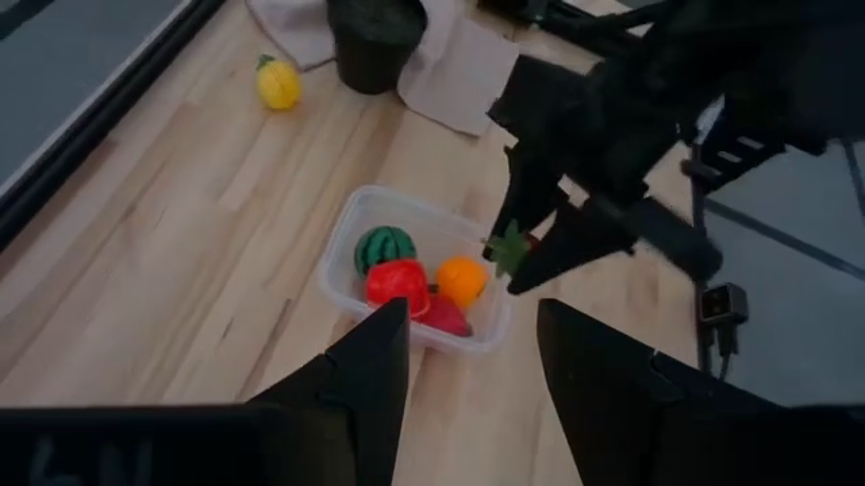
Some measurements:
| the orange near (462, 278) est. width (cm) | 5.1 |
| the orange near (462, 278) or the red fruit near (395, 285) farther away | orange |
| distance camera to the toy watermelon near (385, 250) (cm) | 41.7 |
